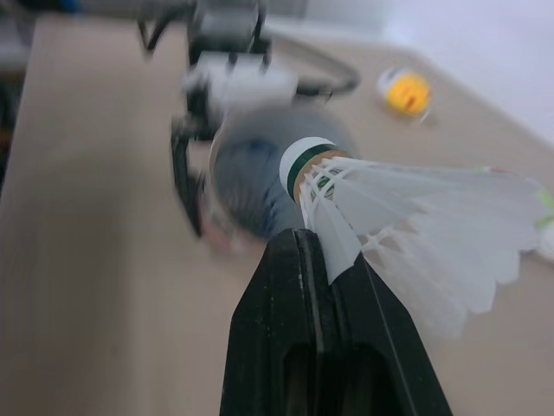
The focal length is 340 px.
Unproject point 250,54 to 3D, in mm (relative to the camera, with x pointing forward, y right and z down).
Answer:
(265, -22, -120)

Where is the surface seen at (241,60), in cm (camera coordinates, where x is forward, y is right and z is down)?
(21.4, -2.3, -9.3)

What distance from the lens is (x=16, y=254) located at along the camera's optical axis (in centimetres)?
25.3

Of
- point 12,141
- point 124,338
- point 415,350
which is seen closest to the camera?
point 415,350

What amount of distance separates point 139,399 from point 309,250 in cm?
19.2

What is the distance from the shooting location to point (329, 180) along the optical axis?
0.10m

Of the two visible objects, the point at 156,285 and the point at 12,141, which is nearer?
the point at 156,285

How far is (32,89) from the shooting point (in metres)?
0.40

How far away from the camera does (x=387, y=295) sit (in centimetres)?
6.5

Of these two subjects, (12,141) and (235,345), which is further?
(12,141)

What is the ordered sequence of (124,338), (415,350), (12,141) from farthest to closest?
(12,141) > (124,338) > (415,350)

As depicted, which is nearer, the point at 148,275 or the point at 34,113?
the point at 148,275

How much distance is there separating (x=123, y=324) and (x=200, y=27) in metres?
0.22

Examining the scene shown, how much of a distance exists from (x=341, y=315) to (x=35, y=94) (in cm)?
46.7

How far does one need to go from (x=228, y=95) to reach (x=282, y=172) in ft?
0.30

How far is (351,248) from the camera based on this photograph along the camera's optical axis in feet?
0.24

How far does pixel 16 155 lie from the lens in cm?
32.2

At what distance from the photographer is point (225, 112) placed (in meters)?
0.20

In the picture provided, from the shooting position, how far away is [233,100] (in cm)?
19.3

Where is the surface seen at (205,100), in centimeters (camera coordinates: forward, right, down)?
(21.8, -4.6, -6.9)

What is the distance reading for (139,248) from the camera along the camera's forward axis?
27.6 centimetres

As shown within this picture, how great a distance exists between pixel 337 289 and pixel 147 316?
8.40 inches

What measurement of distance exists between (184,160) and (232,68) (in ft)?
0.26
